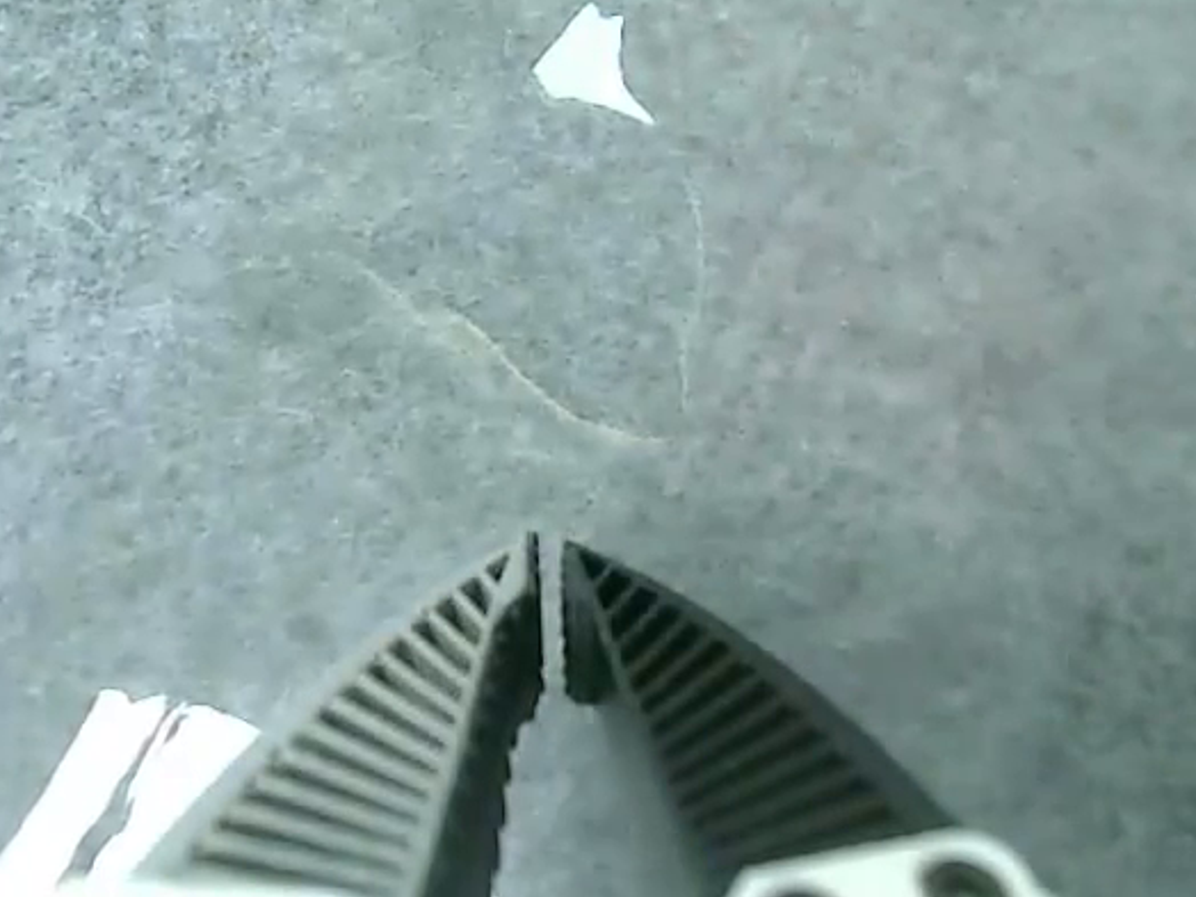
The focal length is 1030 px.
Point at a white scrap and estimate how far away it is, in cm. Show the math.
Location: (587, 62)
Endpoints: (591, 103), (615, 14)
Size in pixels = √((615 - 591)² + (103 - 14)²) = 92 px
Real size ≈ 1.6 cm
Distance from the camera = focal length × real size / size in pixels = 1030 × 1.6 / 92 = 17.9 cm
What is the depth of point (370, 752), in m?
0.096
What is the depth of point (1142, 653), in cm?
14.0
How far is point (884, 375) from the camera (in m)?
0.150
